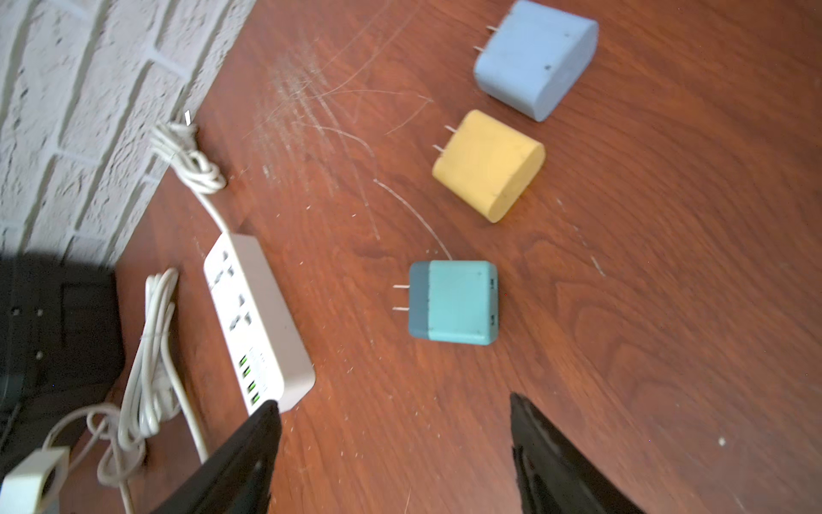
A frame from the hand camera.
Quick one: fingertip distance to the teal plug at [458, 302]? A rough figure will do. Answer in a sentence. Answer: The gap between the jaw tips and the teal plug at [458, 302] is about 6cm.
